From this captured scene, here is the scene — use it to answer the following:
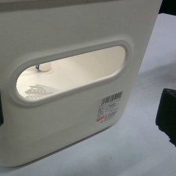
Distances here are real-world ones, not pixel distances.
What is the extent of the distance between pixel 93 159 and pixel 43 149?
53mm

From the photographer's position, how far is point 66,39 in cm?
9.5

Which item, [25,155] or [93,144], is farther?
[93,144]

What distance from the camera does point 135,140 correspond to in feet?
0.62

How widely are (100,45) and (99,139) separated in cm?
11.5

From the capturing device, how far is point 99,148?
17.7 cm

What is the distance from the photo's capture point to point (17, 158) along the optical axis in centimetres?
13.6

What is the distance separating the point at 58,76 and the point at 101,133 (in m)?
0.12

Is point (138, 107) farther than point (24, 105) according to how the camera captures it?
Yes

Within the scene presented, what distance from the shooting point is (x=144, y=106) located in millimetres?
235

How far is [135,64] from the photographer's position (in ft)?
0.50

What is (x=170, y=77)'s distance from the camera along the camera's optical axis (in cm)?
29.9

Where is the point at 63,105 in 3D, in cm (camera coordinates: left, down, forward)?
(2.0, 1.4, 12.7)

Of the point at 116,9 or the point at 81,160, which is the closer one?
the point at 116,9

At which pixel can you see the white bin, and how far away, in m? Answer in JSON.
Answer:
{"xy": [56, 44], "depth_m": 0.093}

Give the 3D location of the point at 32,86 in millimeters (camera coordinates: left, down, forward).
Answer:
(87, -3, 240)

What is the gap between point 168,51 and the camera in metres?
0.38

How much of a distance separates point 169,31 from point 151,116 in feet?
1.15
